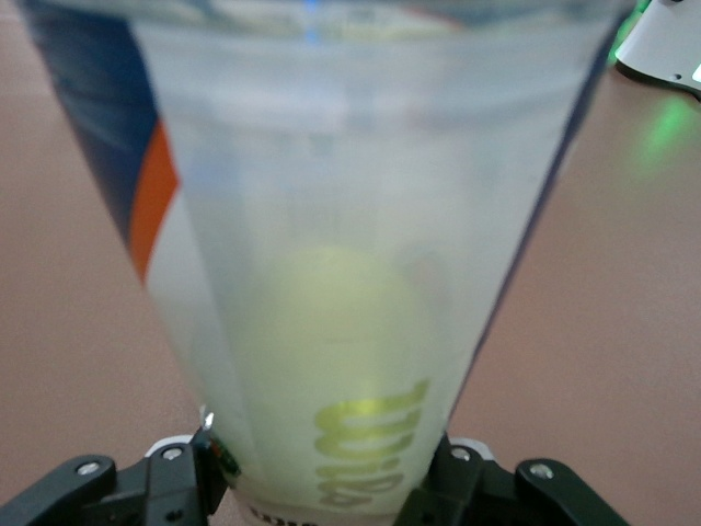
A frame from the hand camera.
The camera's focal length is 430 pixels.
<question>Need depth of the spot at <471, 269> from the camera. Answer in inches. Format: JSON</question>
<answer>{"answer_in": 3.2}</answer>
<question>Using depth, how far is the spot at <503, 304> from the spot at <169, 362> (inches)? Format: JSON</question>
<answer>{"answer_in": 8.2}</answer>
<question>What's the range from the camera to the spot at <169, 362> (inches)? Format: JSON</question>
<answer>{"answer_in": 9.2}</answer>
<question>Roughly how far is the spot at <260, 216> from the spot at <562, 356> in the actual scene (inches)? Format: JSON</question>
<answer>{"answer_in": 9.6}</answer>
